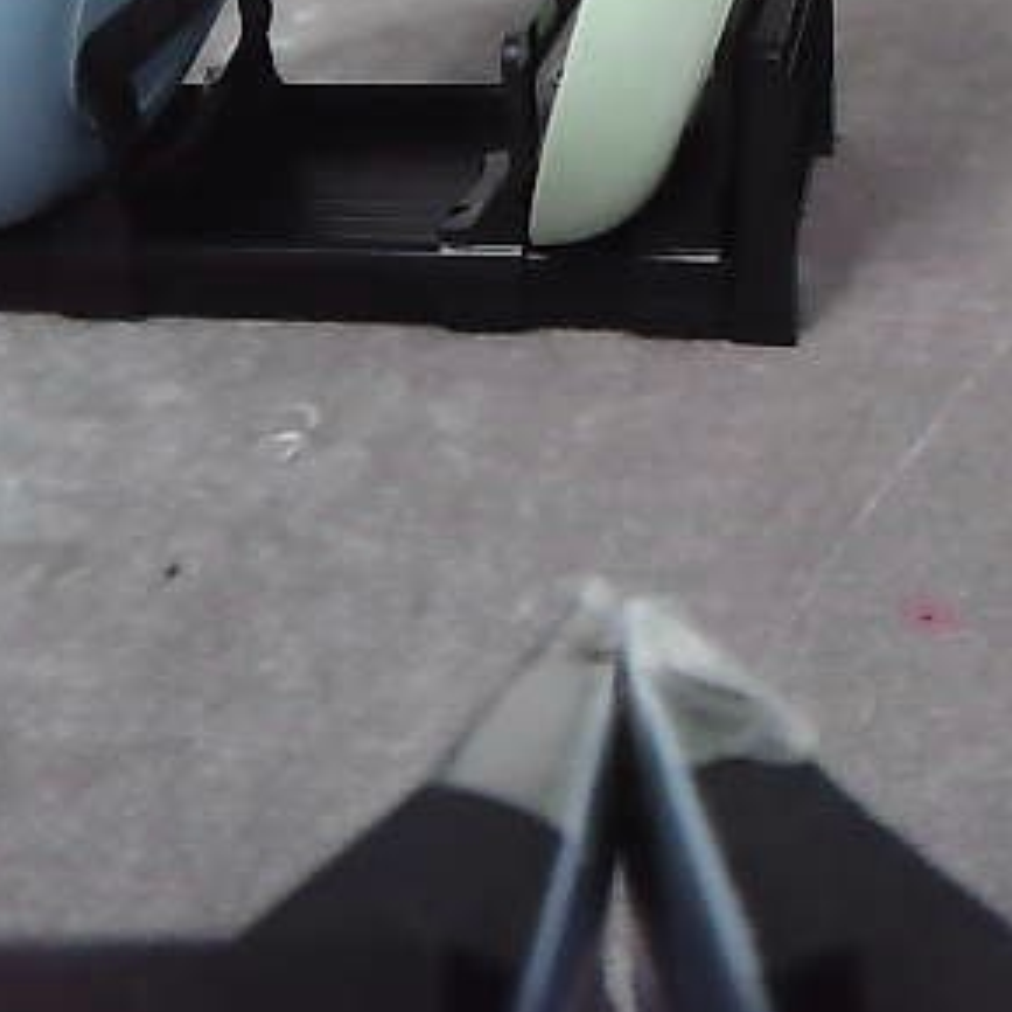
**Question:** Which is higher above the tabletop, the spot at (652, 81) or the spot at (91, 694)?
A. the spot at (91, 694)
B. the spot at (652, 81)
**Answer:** B

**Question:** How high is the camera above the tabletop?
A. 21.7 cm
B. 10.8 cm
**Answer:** A

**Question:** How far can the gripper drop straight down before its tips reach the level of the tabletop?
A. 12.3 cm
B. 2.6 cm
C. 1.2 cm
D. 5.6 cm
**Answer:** A

